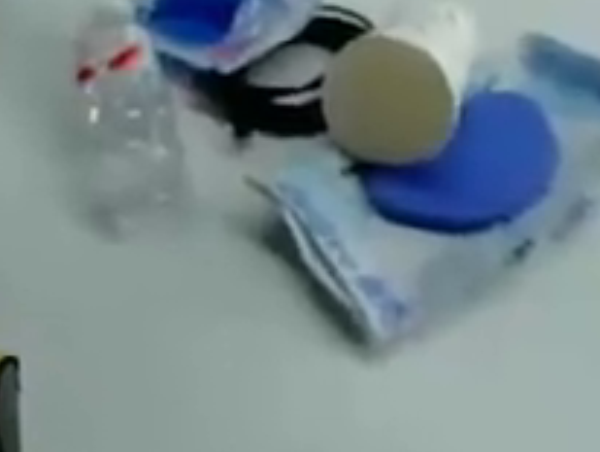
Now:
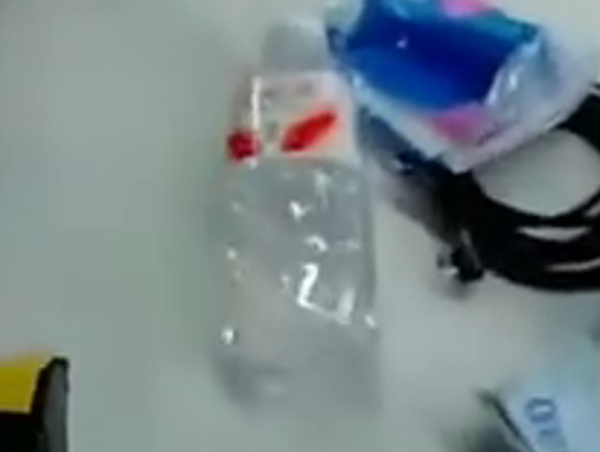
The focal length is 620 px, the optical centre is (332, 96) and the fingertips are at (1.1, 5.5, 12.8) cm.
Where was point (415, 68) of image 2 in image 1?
[201, 24]
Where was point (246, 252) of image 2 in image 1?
[92, 151]
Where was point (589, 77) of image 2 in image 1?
[314, 2]
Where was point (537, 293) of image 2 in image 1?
[290, 138]
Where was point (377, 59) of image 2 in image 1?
[174, 25]
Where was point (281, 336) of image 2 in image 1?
[122, 184]
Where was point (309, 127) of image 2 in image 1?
[122, 57]
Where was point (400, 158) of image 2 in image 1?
[191, 78]
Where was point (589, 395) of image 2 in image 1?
[330, 185]
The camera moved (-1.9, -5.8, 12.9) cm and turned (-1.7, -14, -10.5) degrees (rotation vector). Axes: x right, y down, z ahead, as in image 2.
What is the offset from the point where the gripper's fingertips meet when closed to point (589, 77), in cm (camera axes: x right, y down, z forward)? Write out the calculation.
Match in image 1: (314, 2)
Lens distortion: too large to triangulate
Depth by eye ≈ 26.5 cm
Right of the camera ≈ 11.7 cm
Down from the camera ≈ -0.9 cm
Offset = (right, down, depth) − fingertips = (11.7, -0.9, 26.5) − (1.1, 5.5, 12.8) = (10.6, -6.4, 13.7) cm
Between the fingers? no
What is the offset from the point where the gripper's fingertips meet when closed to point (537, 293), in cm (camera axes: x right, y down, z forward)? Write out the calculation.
Match in image 1: (290, 138)
Lens distortion: too large to triangulate
Depth by eye ≈ 21.9 cm
Right of the camera ≈ 7.8 cm
Down from the camera ≈ 7.5 cm
Offset = (right, down, depth) − fingertips = (7.8, 7.5, 21.9) − (1.1, 5.5, 12.8) = (6.7, 2.0, 9.1) cm
Between the fingers? no
